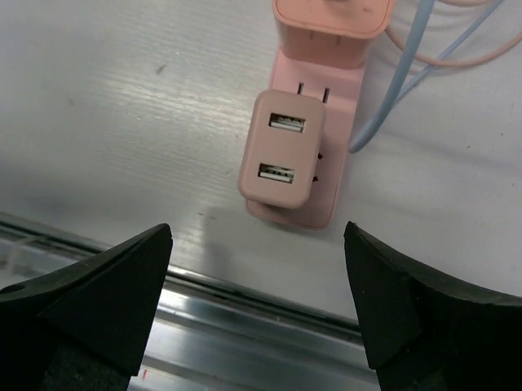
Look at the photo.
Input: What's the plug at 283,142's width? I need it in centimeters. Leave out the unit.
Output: 2.4
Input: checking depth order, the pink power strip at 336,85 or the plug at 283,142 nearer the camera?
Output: plug
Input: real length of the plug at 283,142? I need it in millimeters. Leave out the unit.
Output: 39
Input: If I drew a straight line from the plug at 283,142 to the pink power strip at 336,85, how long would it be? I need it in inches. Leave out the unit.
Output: 2.3
